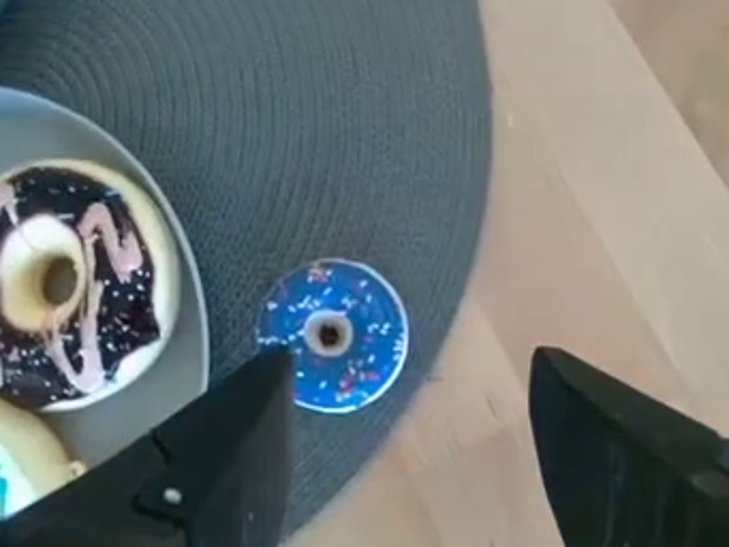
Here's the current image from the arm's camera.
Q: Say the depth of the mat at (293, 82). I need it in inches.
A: I'd say 10.1 inches.
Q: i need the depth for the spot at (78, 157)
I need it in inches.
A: I'd say 9.7 inches.
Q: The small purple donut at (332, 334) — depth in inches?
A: 8.9 inches from the camera.
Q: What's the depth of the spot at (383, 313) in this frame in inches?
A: 8.7 inches or so.
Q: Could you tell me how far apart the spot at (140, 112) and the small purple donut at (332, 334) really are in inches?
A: Best guess: 4.5 inches.
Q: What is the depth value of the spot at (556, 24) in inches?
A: 10.0 inches from the camera.
